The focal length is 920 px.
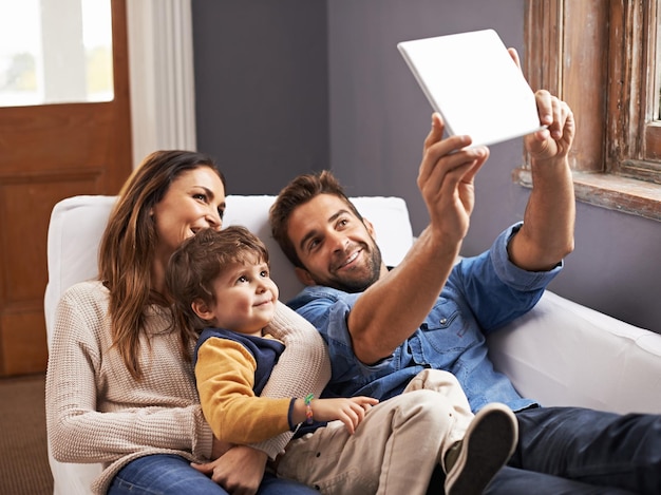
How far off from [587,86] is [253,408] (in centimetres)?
126

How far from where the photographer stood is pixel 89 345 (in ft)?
5.63

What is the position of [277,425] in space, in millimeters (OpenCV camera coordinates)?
(-87, 290, 1501)

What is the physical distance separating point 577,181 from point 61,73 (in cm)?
213

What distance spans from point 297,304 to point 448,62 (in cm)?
68

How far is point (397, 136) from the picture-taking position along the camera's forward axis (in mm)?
3123

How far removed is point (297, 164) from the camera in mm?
3768

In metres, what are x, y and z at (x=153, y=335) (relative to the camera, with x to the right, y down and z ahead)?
(-0.34, 0.17, 1.76)

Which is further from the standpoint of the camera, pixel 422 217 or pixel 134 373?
pixel 422 217

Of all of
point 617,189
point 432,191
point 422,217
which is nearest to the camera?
point 432,191

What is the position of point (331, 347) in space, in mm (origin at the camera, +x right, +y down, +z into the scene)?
(1, 184, 1694)

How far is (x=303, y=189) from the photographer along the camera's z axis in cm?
202

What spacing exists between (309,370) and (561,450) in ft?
1.52

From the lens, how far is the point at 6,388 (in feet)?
11.4

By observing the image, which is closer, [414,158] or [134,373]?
[134,373]

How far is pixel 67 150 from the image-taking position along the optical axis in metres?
3.54

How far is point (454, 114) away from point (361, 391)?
1.96 ft

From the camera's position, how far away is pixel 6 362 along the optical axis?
3615mm

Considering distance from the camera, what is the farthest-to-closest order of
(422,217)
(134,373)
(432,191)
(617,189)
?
(422,217) > (617,189) > (134,373) > (432,191)

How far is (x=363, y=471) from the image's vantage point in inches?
59.2

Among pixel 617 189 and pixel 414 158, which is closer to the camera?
pixel 617 189

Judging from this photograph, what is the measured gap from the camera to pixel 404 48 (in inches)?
56.5

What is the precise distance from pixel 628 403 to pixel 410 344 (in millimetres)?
431
